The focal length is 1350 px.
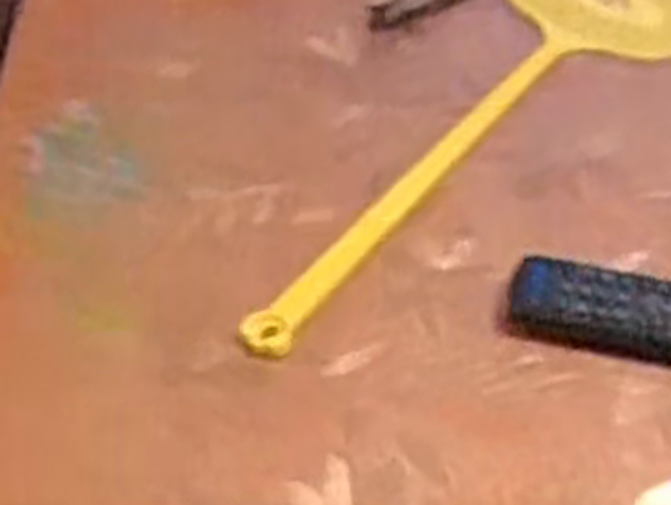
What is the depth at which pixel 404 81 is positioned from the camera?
92.8 cm

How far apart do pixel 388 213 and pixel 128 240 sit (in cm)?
15.6

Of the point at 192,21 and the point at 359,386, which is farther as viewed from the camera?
the point at 192,21

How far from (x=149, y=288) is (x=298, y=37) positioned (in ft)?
0.909

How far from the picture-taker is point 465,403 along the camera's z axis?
73.6cm

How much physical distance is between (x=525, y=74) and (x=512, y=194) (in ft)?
0.368

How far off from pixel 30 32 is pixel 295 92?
7.28 inches

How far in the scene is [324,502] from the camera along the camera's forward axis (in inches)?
27.04

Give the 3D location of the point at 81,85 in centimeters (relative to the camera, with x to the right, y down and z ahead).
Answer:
(-16.5, -10.9, 90.5)

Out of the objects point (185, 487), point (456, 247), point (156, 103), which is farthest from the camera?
point (156, 103)

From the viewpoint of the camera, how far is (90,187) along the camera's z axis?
0.848 meters

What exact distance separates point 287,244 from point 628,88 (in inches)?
10.34

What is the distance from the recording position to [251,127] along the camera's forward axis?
86.6 cm

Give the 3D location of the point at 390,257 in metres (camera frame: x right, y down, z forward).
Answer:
(0.032, 0.003, 0.799)

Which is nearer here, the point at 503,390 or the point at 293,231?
the point at 503,390

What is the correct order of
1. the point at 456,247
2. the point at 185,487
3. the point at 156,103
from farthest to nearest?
the point at 156,103, the point at 456,247, the point at 185,487

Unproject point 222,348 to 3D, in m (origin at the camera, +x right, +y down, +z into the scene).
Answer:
(-0.063, 0.054, 0.758)

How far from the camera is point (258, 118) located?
872 mm

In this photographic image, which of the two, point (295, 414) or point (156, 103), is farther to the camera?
point (156, 103)

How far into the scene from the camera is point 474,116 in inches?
34.51

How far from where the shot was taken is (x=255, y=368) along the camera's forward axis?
744 millimetres

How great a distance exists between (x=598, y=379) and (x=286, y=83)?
30.2 cm

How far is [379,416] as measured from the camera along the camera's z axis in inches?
28.80
